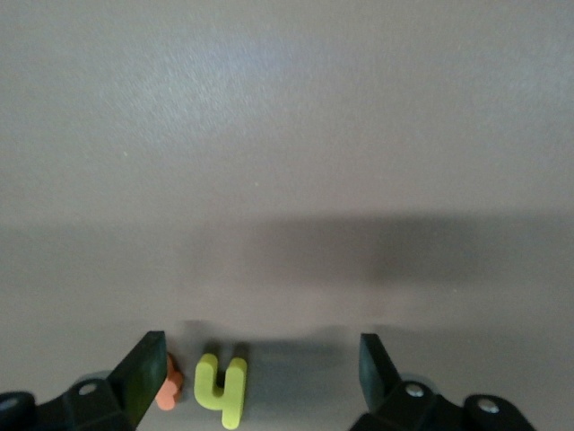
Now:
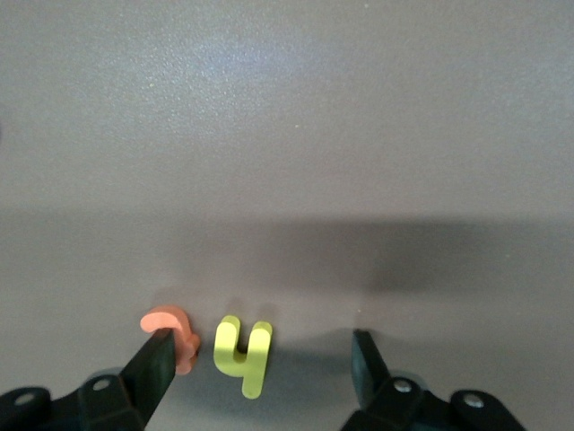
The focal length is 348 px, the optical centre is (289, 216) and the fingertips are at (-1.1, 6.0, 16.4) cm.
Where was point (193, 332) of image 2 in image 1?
[176, 368]
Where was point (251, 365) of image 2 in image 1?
[228, 399]
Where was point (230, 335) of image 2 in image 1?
[207, 374]
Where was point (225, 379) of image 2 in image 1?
[206, 413]
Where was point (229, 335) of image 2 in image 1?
[207, 374]
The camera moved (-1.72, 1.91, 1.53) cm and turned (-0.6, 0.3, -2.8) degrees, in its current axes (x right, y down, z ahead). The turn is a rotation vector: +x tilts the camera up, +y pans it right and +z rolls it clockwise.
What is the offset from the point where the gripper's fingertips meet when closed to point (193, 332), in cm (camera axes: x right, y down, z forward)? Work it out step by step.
Same point in image 1: (176, 368)
Lens distortion: small
With the camera's turn undone = (176, 368) rotated by (0.6, -0.3, 2.8) degrees = (167, 358)
Parallax in x = 167 - 193 = -26 px
Pixels from centre = 167 - 289 = -122 px
Depth = (focal length * move right - pixels from centre * move ahead) / parallax = (348 * (-1.72) - (-122) * 1.53) / (-26) = (-598.56 - (-186.66)) / (-26) = -411.9 / (-26) = 15.8 cm
Right of the camera = (x - centre x) * depth / focal length = (193 - 289) * 15.8 / 348 = -4.4 cm
Down from the camera = (y - centre y) * depth / focal length = (332 - 216) * 15.8 / 348 = 5.3 cm
Offset = (right, down, depth) - fingertips = (-4.4, 5.3, 15.8) - (-1.1, 6.0, 16.4) = (-3.3, -0.7, -0.6) cm
Between the fingers? maybe
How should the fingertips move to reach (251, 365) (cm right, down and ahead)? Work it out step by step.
Same point in image 1: (228, 399)
Lens distortion: small
With the camera's turn undone = (228, 399) rotated by (0.6, -0.3, 2.8) degrees = (218, 391)
Parallax in x = 218 - 251 = -33 px
Pixels from centre = 218 - 289 = -71 px
Depth = (focal length * move right - pixels from centre * move ahead) / parallax = (348 * (-1.72) - (-71) * 1.53) / (-33) = (-598.56 - (-108.63)) / (-33) = -489.93 / (-33) = 14.8 cm
Right of the camera = (x - centre x) * depth / focal length = (251 - 289) * 14.8 / 348 = -1.6 cm
Down from the camera = (y - centre y) * depth / focal length = (365 - 216) * 14.8 / 348 = 6.3 cm
Offset = (right, down, depth) - fingertips = (-1.6, 6.3, 14.8) - (-1.1, 6.0, 16.4) = (-0.5, 0.3, -1.6) cm
Between the fingers? yes
